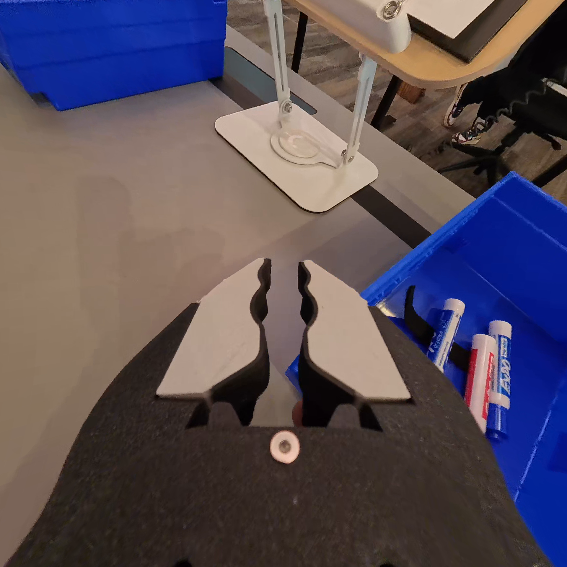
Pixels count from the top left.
[request] Based on this photo, what's the distance between the red marker at (481, 374) and the grey table at (107, 214)?
a: 66.8 centimeters
b: 40.8 centimeters
[reply] b: 40.8 centimeters
[request] Based on this photo, what's the distance between the point at (514, 426) and the black strap at (412, 316)?
a: 13.2 centimeters
b: 38.3 centimeters
c: 18.8 centimeters
d: 26.8 centimeters
[reply] a: 13.2 centimeters
[request] Based on this photo, what's the distance between the point at (229, 76) and the point at (303, 64)?
a: 628.0 centimeters
b: 233.3 centimeters
c: 382.8 centimeters
d: 142.2 centimeters
[reply] b: 233.3 centimeters
[request] Based on this photo, what's the distance between the point at (95, 342) and the point at (138, 84)?
a: 70.5 centimeters
b: 38.1 centimeters
[reply] b: 38.1 centimeters
[request] Based on this photo, what's the distance between the point at (115, 121) and the point at (133, 366)?
a: 4.8 centimeters
b: 19.7 centimeters
c: 40.2 centimeters
d: 9.7 centimeters
[reply] c: 40.2 centimeters
[request] Give me the range from the camera to the red marker at (481, 374).
a: 22.2 centimeters
b: 42.5 centimeters
[reply] a: 22.2 centimeters
[request] In this picture, how far from the camera is the black strap at (412, 316)?
a: 9.2 centimeters
b: 24.3 centimeters
c: 15.0 centimeters
[reply] b: 24.3 centimeters
